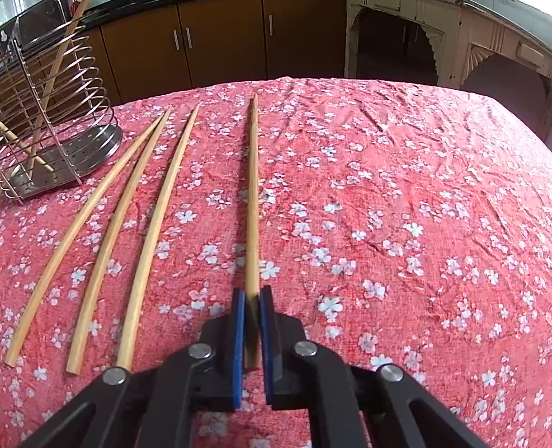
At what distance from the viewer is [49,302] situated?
4.75 inches

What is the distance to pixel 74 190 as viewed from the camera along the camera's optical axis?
186 millimetres

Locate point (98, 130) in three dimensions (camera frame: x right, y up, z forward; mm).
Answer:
(-181, 99, 234)

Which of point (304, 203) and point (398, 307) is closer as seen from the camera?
point (398, 307)

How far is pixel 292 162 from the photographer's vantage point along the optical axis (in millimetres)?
201

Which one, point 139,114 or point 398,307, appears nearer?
point 398,307

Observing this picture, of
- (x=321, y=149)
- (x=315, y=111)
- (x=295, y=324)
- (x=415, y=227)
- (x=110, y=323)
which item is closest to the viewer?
(x=295, y=324)

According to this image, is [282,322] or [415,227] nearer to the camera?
[282,322]

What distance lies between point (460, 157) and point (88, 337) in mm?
315

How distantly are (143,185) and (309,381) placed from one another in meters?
0.174

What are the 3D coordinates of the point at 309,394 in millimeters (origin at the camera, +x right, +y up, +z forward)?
(10, -47, 66)

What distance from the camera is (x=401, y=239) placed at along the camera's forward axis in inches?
6.02

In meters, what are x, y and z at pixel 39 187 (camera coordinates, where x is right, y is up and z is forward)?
(-0.210, 0.034, 0.180)

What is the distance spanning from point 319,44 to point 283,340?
1423 millimetres

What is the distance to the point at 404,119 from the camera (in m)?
0.256

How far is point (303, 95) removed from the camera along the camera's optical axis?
0.284m

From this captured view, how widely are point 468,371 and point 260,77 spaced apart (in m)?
1.403

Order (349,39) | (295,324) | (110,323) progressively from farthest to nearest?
(349,39), (110,323), (295,324)

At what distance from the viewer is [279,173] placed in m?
0.192

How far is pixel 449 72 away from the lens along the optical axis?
0.552 m

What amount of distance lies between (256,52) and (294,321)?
134.3cm

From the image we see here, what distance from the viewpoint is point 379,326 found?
119mm

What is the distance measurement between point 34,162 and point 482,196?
0.393 metres
